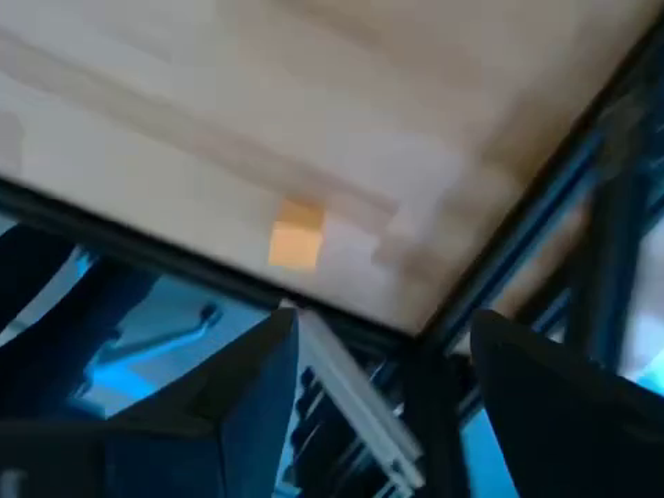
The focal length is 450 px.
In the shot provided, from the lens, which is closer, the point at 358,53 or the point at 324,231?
the point at 358,53

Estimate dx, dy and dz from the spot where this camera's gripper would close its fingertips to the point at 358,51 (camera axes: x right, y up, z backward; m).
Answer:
(0.000, 0.126, -0.135)

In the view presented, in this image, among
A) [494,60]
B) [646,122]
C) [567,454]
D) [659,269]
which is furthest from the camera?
[659,269]

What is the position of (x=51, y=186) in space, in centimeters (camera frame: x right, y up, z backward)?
(-19.3, 4.3, -31.3)

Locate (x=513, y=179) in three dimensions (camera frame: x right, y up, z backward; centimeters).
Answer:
(11.0, 4.2, -26.6)

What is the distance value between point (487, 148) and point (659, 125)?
85 mm

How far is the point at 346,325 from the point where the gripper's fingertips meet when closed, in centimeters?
22.1

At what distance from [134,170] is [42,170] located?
0.068m

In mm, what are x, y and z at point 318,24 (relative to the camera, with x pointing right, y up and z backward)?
(-7, 120, -239)

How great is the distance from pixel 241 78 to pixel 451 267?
180mm

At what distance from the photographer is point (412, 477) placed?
0.872 feet

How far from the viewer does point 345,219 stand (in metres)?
0.296

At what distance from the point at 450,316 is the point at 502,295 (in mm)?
38

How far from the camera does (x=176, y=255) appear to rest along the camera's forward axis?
1.064ft

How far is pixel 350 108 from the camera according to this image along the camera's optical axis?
25.9cm

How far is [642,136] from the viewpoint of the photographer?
20.2cm

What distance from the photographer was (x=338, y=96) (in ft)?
0.842

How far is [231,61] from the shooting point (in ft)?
0.837

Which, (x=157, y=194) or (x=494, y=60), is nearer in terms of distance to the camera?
(x=494, y=60)

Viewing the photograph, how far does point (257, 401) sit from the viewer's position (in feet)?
0.230

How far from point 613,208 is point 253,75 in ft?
0.656

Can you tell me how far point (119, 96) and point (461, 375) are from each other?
29.1 cm

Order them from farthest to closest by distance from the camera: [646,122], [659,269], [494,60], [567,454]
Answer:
[659,269]
[494,60]
[646,122]
[567,454]

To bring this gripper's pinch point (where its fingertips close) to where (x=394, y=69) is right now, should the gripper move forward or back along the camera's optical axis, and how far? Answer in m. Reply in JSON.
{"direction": "forward", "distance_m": 0.137}

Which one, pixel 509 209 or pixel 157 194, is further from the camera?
pixel 157 194

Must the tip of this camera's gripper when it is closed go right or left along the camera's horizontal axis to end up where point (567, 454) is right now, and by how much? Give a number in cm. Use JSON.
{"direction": "right", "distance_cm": 2.3}

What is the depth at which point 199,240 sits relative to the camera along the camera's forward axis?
12.58 inches
